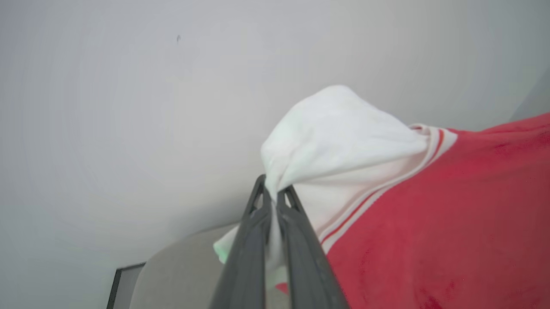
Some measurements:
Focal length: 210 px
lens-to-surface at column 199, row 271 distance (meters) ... 0.40
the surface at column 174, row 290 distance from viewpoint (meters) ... 0.38
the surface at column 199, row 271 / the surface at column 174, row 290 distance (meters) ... 0.05
